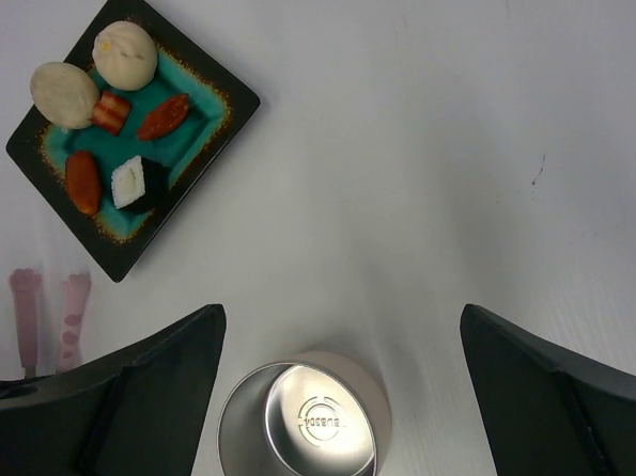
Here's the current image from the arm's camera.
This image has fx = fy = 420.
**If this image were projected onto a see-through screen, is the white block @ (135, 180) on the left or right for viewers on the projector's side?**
left

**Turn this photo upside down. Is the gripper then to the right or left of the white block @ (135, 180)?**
left

